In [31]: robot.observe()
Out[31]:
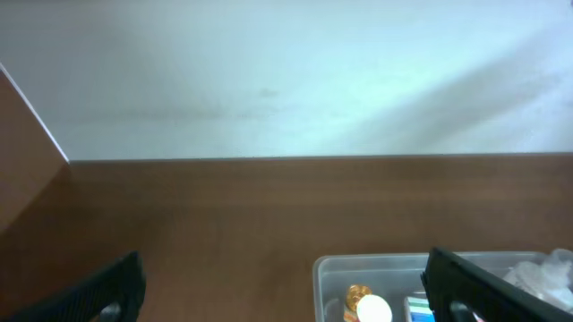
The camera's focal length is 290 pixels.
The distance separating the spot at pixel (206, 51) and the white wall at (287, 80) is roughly 17 cm.
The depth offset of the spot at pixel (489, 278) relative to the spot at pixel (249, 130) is -60 cm.
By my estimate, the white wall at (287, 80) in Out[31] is 59 cm from the camera.
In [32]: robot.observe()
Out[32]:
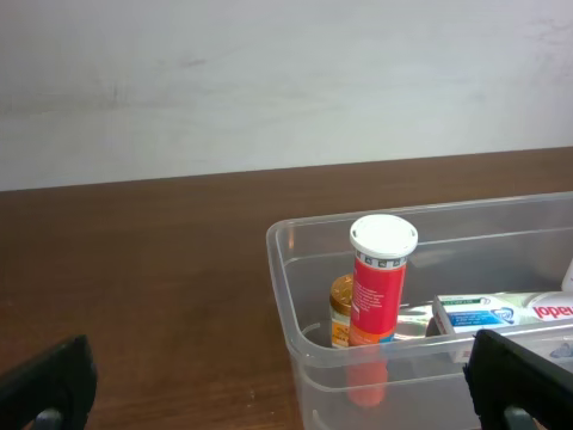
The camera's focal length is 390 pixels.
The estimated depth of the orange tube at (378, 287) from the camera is 20 cm.
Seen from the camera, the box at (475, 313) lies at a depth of 30 cm.
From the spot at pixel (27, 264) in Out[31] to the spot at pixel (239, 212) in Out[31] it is 38 cm.
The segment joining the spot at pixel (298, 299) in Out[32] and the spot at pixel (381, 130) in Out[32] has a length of 41 cm.
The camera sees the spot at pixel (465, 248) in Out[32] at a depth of 33 cm.
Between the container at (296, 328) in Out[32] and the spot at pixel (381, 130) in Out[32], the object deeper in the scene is the spot at pixel (381, 130) in Out[32].
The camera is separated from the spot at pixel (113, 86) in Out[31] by 60 cm.
